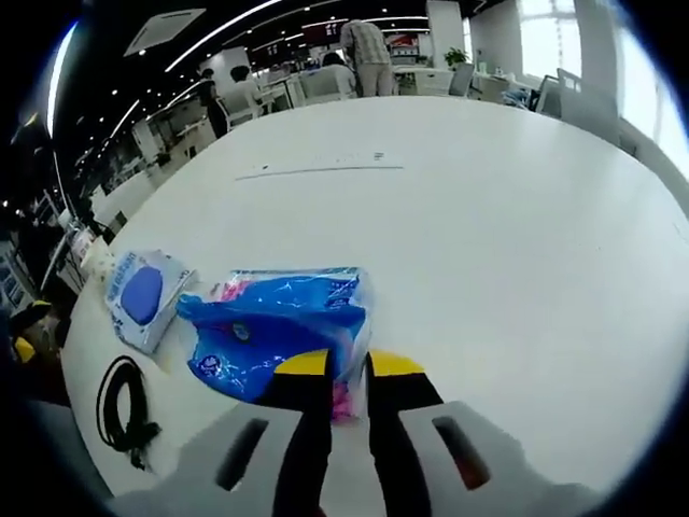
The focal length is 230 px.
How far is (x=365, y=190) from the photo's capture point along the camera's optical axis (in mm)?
254

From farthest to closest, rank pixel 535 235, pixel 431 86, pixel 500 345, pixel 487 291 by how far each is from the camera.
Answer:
1. pixel 431 86
2. pixel 535 235
3. pixel 487 291
4. pixel 500 345

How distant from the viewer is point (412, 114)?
1.508 ft

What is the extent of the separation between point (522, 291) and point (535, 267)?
0.032 meters

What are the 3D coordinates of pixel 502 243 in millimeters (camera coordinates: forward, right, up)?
(168, 136, 10)

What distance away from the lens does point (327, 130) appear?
44.3cm

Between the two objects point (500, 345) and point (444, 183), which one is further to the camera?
point (444, 183)

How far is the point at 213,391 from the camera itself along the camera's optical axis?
123 millimetres

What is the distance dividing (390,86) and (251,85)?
162.0 centimetres

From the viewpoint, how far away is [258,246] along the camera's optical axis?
0.722ft

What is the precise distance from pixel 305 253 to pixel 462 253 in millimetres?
135

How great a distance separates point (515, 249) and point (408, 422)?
0.176 m

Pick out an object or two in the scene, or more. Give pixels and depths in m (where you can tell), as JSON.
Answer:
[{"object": "wipes pack", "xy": [140, 296]}, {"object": "blue packet", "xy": [275, 329], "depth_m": 0.114}]

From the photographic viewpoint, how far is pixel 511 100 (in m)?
1.458

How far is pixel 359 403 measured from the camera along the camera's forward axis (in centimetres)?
10.8

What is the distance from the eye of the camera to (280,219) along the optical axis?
0.804 feet

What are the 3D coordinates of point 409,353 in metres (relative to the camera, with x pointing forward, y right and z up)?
(0.127, 0.038, -0.061)

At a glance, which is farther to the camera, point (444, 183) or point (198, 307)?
point (444, 183)
